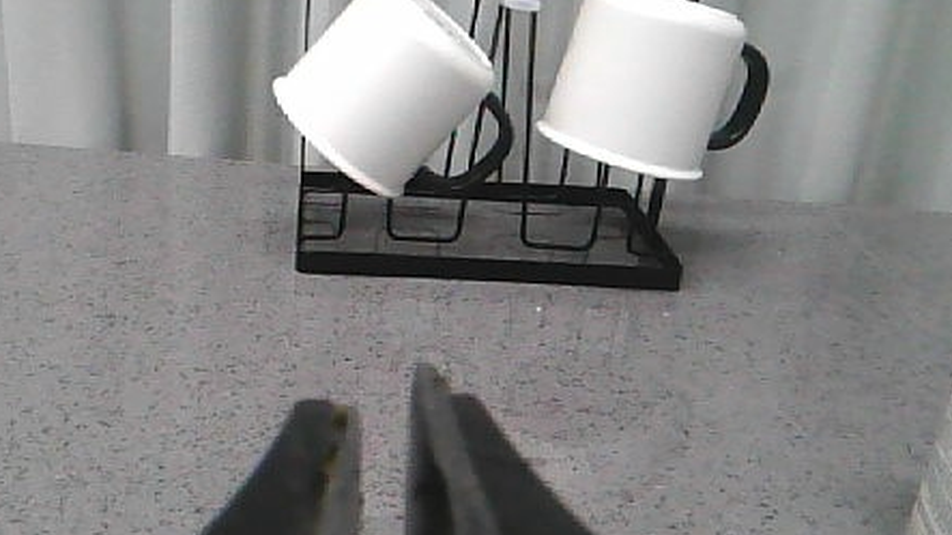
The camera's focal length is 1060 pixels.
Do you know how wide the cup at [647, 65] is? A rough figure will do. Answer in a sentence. It's about 4 inches across.
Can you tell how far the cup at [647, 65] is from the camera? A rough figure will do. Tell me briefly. 21 inches, roughly.
